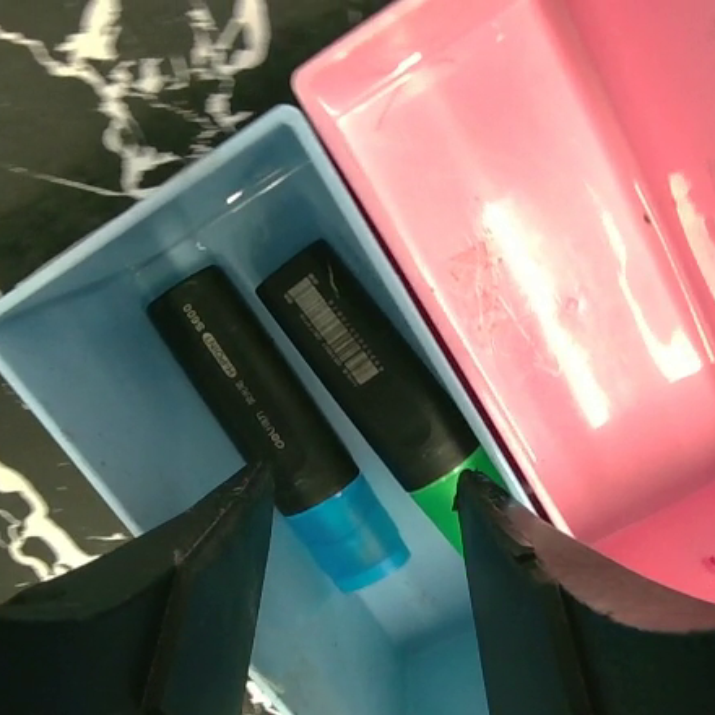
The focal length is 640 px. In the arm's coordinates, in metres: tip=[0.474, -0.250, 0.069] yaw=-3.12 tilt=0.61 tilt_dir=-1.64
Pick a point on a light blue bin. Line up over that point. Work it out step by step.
Light blue bin: at (374, 670)
Where the gripper would land: (362, 445)
Offset right in the picture ≈ 0.004 m
Offset up in the picture ≈ -0.076 m
Picture right, in the arm's axes = (cos(yaw), sin(yaw)) = (cos(-3.12), sin(-3.12)) = (-1.000, -0.022)
Picture up, in the arm's axes = (-sin(yaw), cos(yaw)) = (0.022, -1.000)
Move = offset right * picture right + offset up * picture up = 0.004 * (-1.000, -0.022) + (-0.076) * (0.022, -1.000) = (-0.006, 0.076) m
Target = tip + move = (0.474, -0.250) + (-0.006, 0.076) = (0.468, -0.174) m
Length of the move = sqrt((-0.006)^2 + 0.076^2) = 0.076 m
Lined up before the move (within 0.02 m)? 0.076 >= 0.02, so no
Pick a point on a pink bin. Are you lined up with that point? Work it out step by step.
Pink bin: at (584, 177)
Where the gripper would land: (362, 445)
Offset right in the picture ≈ 0.063 m
Offset up in the picture ≈ 0.072 m
Picture right, in the arm's axes = (cos(yaw), sin(yaw)) = (cos(-3.12), sin(-3.12)) = (-1.000, -0.022)
Picture up, in the arm's axes = (-sin(yaw), cos(yaw)) = (0.022, -1.000)
Move = offset right * picture right + offset up * picture up = 0.063 * (-1.000, -0.022) + 0.072 * (0.022, -1.000) = (-0.061, -0.073) m
Target = tip + move = (0.474, -0.250) + (-0.061, -0.073) = (0.413, -0.323) m
Length of the move = sqrt((-0.061)^2 + (-0.073)^2) = 0.095 m
Lined up (within 0.02 m)? 0.095 >= 0.02, so no
